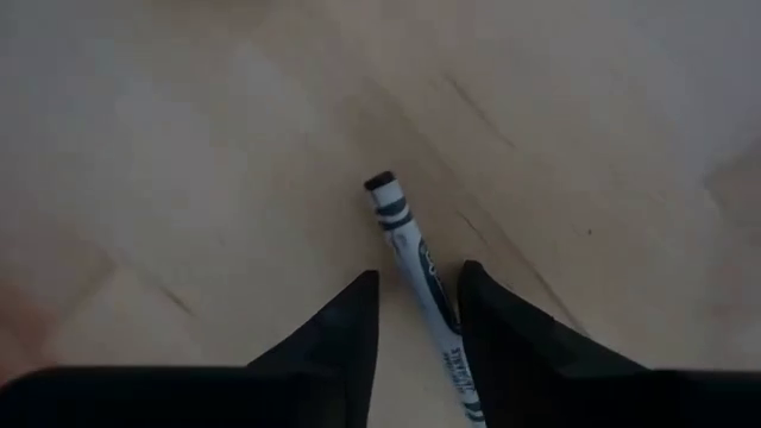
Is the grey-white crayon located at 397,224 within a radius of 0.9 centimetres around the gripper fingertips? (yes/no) No.
